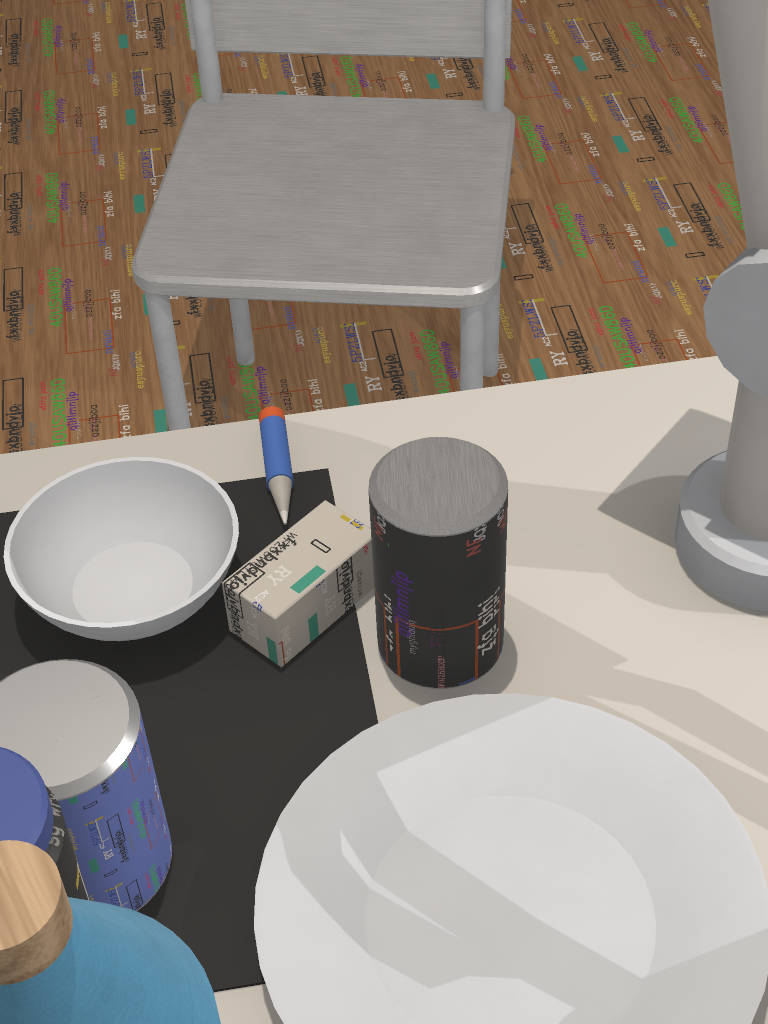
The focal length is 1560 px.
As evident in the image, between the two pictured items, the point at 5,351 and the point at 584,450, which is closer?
the point at 584,450

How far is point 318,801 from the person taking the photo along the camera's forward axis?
2.400 feet

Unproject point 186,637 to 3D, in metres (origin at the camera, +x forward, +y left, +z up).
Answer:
(0.828, 0.105, -0.067)

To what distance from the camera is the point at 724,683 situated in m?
0.797

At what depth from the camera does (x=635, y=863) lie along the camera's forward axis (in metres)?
0.718

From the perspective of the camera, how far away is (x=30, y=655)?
823 mm

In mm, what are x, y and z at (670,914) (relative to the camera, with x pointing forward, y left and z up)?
(697, -128, -180)

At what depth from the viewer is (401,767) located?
29.49 inches

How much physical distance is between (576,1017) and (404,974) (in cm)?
7.6

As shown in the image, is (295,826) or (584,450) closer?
(295,826)

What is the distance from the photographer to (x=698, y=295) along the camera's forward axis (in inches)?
98.87

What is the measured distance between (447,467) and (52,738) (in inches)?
8.78

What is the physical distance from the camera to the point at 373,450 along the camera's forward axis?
36.49 inches

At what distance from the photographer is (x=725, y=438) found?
0.923 meters

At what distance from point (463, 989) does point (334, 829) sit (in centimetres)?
9.6

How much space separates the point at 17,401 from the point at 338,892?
5.898 ft

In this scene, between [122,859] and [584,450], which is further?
[584,450]

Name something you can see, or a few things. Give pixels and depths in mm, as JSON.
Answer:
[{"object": "box", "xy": [300, 583], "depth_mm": 798}, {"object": "marker", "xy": [276, 457], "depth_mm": 900}]
